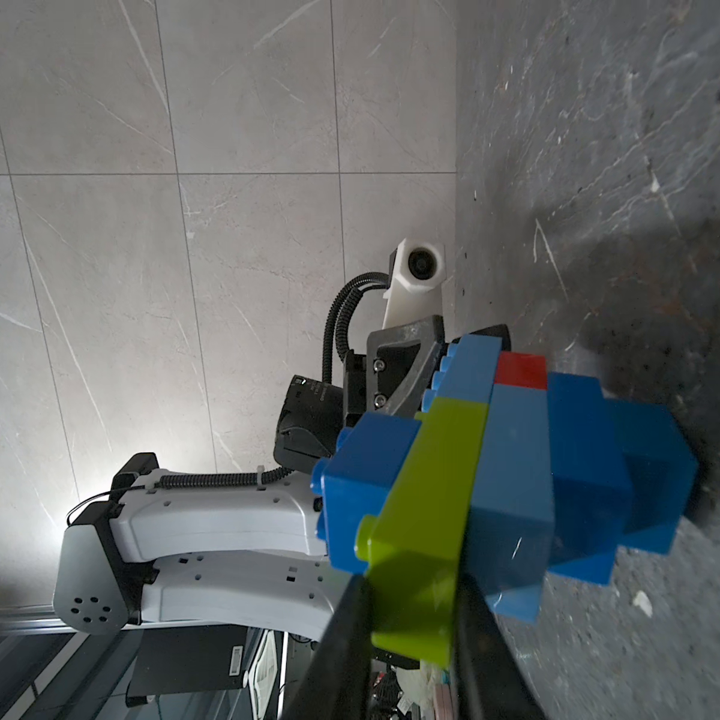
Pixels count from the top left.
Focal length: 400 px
Compute the left/right, up/down and forward/back components of the move to the small red block near column 521, row 369, in the hand frame. Use inches. Count right and up and forward as positive. -> +1.3, +1.0, +2.3
